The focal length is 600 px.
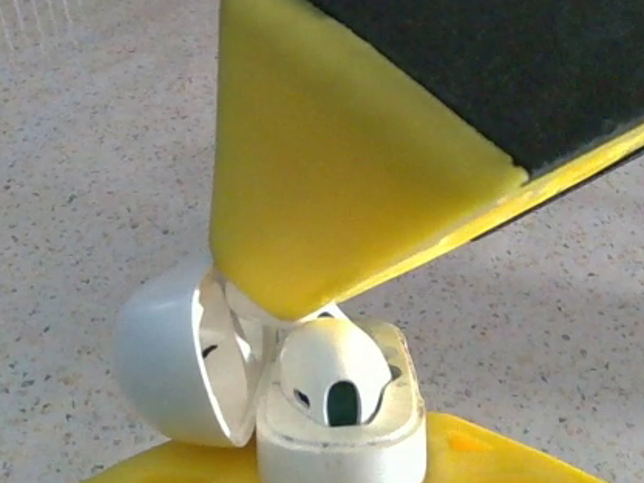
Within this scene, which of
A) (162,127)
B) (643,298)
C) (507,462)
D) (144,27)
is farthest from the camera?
(144,27)

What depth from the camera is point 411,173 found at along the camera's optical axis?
0.176ft

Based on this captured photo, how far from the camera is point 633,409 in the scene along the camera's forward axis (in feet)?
0.839

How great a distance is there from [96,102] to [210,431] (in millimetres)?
391

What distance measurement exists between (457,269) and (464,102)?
0.271 meters

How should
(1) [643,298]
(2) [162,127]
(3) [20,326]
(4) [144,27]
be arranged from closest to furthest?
(3) [20,326] < (1) [643,298] < (2) [162,127] < (4) [144,27]

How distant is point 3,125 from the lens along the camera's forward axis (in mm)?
385

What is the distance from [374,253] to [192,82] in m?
0.409

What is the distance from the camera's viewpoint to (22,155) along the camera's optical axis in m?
0.363

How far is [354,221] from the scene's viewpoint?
60 mm

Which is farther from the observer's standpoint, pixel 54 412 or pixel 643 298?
pixel 643 298

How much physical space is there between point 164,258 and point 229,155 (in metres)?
0.251

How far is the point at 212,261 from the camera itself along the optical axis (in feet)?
0.247

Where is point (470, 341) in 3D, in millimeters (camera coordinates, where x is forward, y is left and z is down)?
(278, -69, 46)

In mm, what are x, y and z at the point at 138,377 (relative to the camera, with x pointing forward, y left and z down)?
(69, 21, 15)

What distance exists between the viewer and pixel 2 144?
1.218 ft

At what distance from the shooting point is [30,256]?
0.993 ft

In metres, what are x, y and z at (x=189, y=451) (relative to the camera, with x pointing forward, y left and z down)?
(0.074, 0.016, 0.025)

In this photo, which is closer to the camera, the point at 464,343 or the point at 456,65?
the point at 456,65

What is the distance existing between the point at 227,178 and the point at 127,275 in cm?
24.5

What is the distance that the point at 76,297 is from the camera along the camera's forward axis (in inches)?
11.23

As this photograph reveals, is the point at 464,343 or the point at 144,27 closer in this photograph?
the point at 464,343
